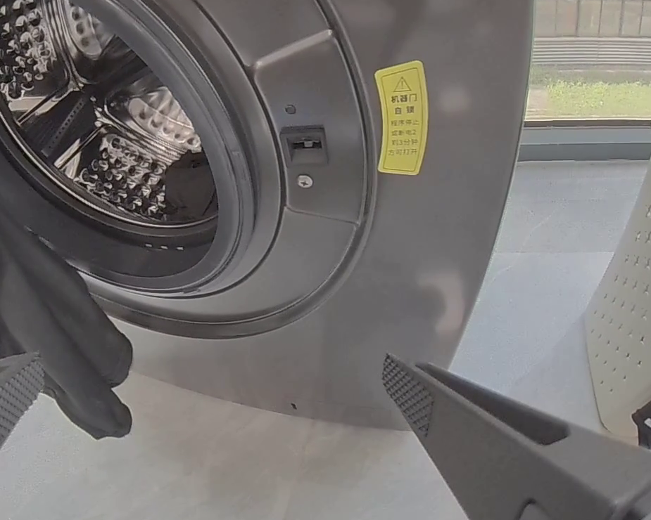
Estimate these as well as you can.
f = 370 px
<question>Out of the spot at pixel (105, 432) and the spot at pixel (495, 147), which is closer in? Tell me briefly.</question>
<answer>The spot at pixel (495, 147), by the look of it.</answer>
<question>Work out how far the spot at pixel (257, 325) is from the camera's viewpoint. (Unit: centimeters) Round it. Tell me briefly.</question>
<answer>Close to 33 centimetres.</answer>
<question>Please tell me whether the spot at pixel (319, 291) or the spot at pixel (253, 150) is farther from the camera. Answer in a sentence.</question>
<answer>That's the spot at pixel (319, 291).</answer>
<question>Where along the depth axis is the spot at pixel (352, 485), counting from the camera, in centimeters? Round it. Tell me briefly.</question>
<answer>Approximately 47 centimetres.</answer>
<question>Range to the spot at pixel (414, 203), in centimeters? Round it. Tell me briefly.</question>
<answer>19 centimetres from the camera.</answer>
